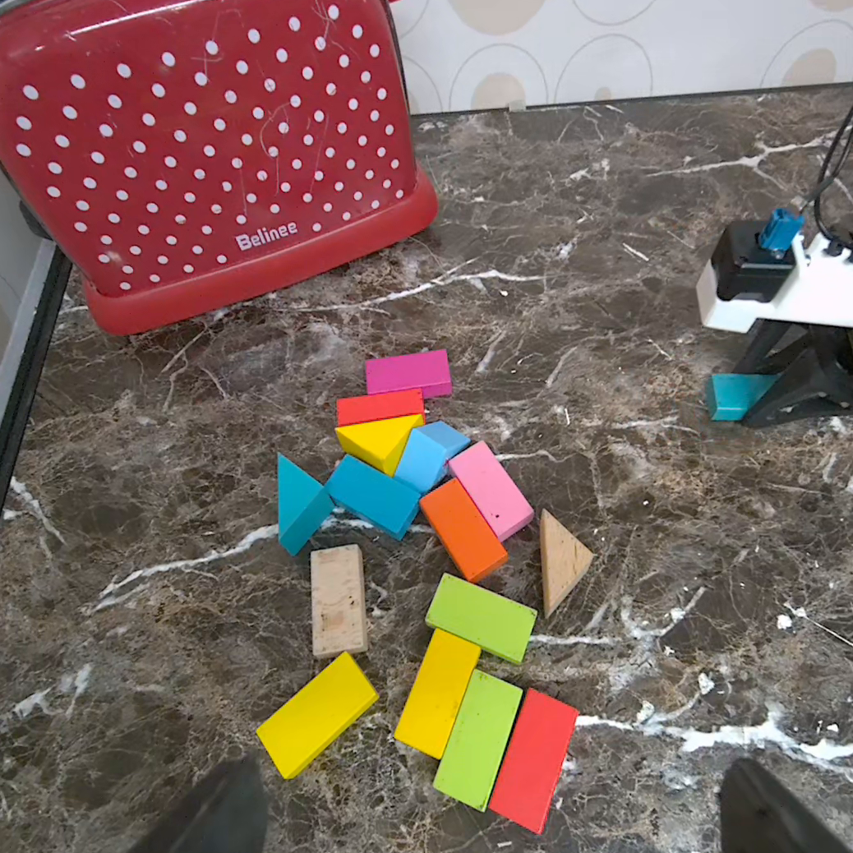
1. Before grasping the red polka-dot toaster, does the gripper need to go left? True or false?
True
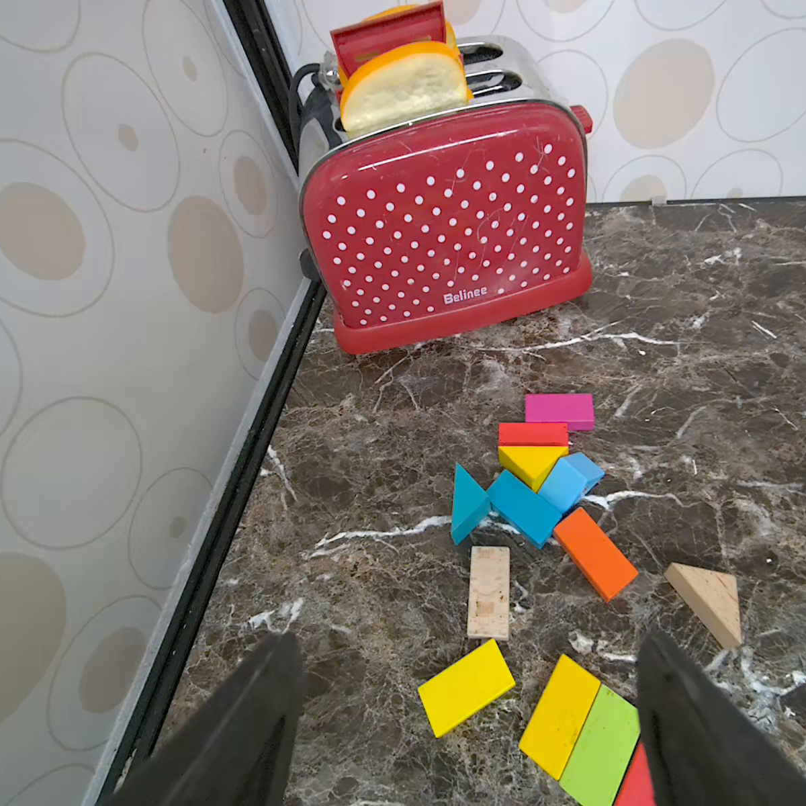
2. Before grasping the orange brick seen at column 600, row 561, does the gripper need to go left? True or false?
False
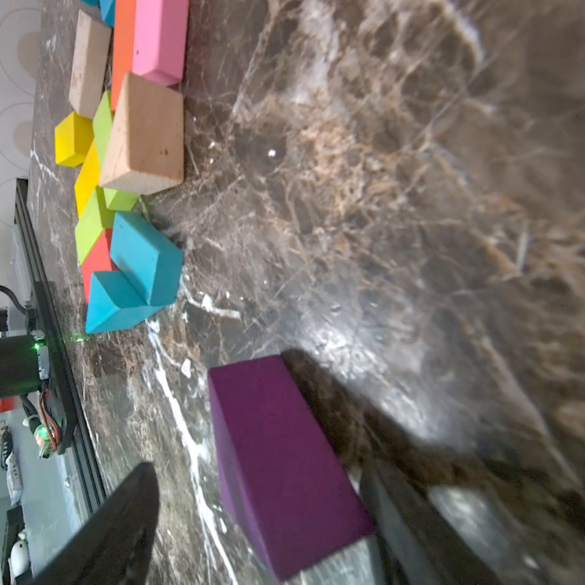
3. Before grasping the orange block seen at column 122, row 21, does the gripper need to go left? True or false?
True
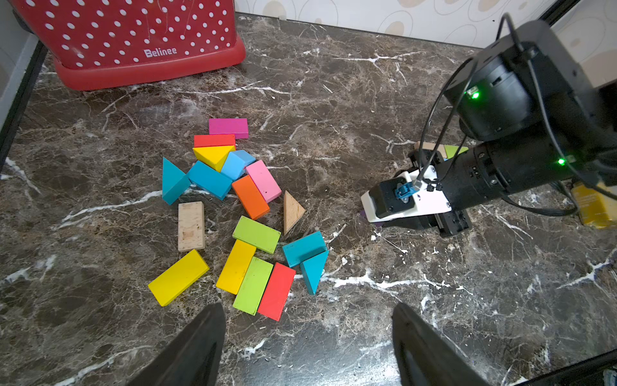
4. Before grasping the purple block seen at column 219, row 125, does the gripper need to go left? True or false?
True
